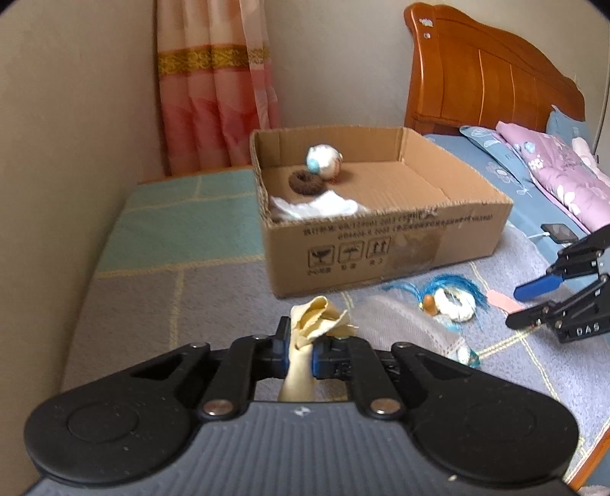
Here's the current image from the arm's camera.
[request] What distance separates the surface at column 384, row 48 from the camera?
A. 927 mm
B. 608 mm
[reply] A
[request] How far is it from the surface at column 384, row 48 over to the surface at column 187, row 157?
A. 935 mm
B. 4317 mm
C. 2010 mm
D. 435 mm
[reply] A
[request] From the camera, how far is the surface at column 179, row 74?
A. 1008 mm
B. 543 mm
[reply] B
